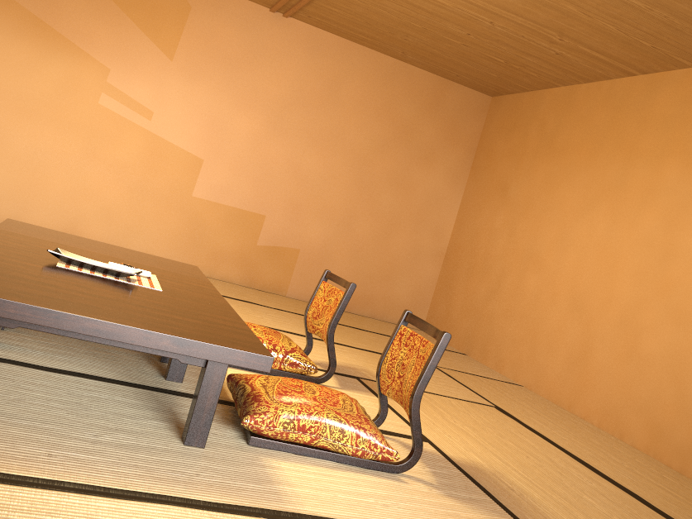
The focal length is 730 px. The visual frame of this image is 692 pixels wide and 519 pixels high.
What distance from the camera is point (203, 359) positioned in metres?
2.35

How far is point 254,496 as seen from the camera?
2100 mm

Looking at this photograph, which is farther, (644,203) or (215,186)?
(215,186)

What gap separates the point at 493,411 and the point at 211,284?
190 cm

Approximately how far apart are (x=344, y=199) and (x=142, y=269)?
386cm

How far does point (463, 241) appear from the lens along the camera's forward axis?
7.22m

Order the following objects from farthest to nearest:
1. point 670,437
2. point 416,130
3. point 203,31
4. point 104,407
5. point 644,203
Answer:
point 416,130
point 203,31
point 644,203
point 670,437
point 104,407

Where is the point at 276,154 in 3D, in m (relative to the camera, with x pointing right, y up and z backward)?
(-0.64, 0.97, -6.83)

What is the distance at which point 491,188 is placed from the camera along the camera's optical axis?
6967 mm

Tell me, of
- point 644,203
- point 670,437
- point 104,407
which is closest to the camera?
point 104,407

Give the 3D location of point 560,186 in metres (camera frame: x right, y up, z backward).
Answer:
(1.75, 0.60, -5.93)

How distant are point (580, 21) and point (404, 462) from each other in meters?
3.29

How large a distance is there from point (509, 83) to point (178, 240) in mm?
3347

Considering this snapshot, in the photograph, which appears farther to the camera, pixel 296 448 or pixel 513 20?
pixel 513 20

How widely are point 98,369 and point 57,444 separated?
0.85 metres

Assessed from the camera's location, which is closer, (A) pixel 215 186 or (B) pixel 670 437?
(B) pixel 670 437

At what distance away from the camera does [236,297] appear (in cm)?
602

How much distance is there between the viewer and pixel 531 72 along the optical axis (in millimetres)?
6129

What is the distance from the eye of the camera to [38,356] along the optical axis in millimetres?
2845

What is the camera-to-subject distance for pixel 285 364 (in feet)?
11.9

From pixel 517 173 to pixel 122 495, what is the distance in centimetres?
535

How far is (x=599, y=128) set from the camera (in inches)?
222

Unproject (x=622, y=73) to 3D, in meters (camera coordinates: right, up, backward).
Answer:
(2.08, 1.40, -5.44)
